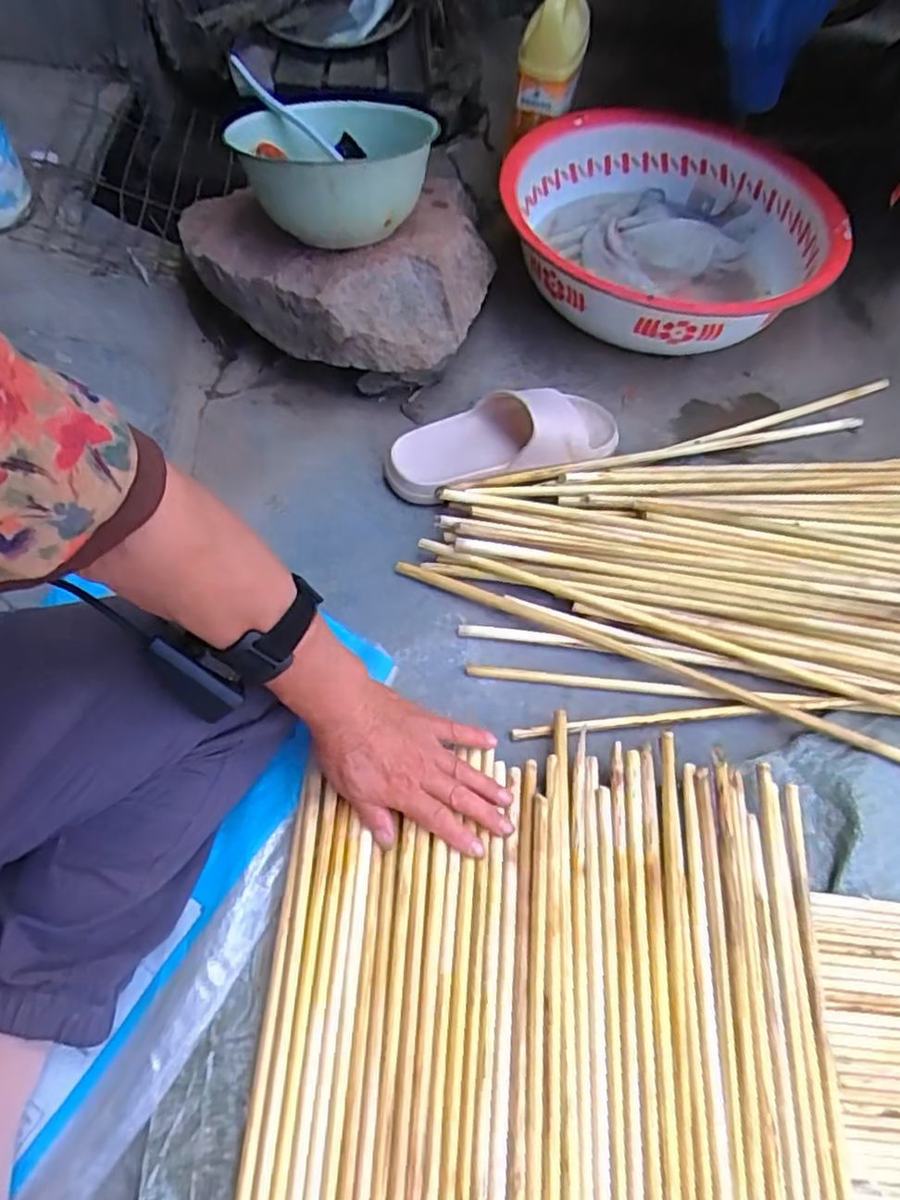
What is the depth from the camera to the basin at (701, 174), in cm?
82.0
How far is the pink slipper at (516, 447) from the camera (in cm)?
69.4
